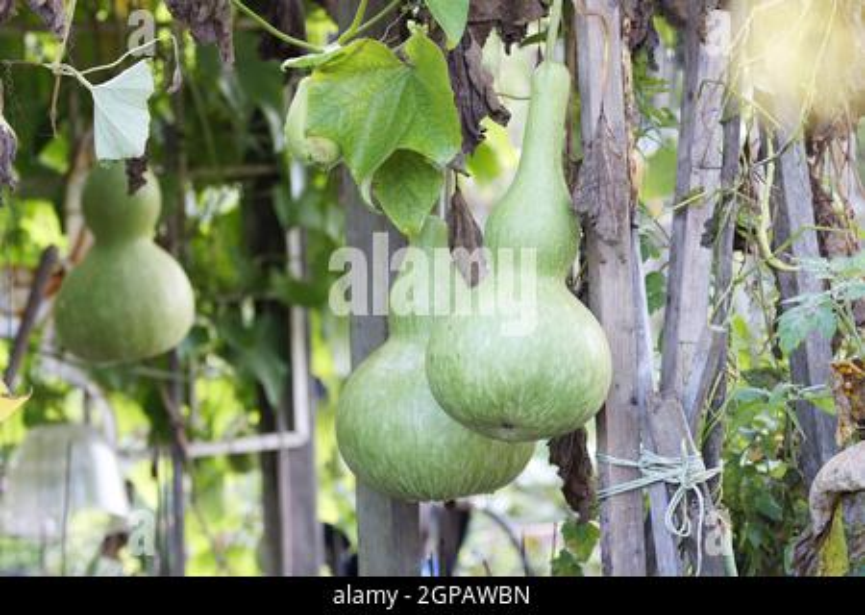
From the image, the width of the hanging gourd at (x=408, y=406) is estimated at 0.2 meters.
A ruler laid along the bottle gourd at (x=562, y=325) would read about 0.3 meters.
